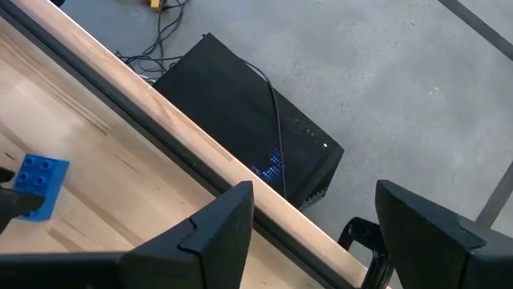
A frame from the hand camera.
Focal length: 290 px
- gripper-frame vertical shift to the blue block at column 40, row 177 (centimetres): down: 8
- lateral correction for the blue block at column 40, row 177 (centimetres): left: 26
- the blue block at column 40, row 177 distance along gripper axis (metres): 0.16
